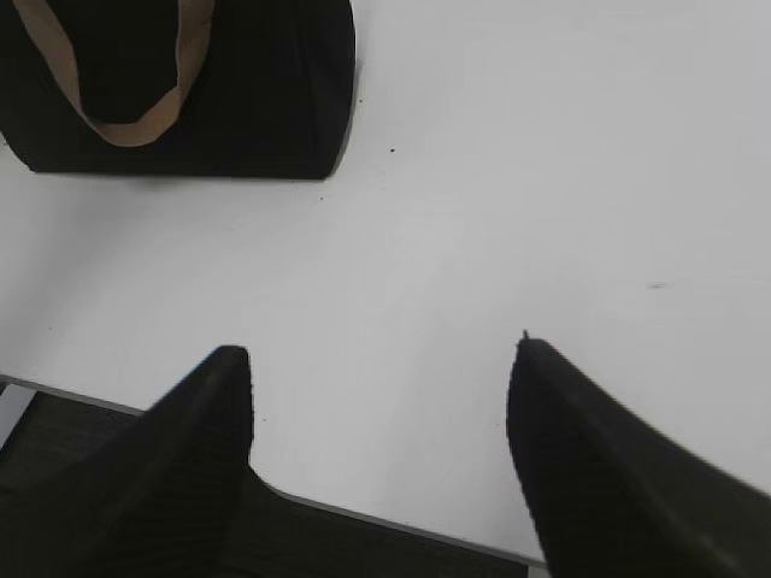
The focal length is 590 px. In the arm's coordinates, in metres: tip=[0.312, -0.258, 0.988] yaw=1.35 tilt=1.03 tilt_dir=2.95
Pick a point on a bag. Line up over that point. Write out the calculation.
Bag: at (241, 96)
Going straight down, the gripper lands at: (397, 555)
Error right in the image ≈ -0.098 m
Error up in the image ≈ 0.275 m
Image right, in the arm's axes = (cos(yaw), sin(yaw)) = (cos(1.35), sin(1.35)) = (0.219, 0.976)
Image up, in the arm's axes = (-sin(yaw), cos(yaw)) = (-0.976, 0.219)
Move = error right × image right + error up × image up = -0.098 × (0.219, 0.976) + 0.275 × (-0.976, 0.219) = (-0.290, -0.035) m
New position = tip + move = (0.312, -0.258) + (-0.290, -0.035) = (0.022, -0.293) m
Length of the move = √((-0.290)² + (-0.035)²) = 0.292 m
Lined up to begin with (within 0.02 m)? 0.292 ≥ 0.02, so no
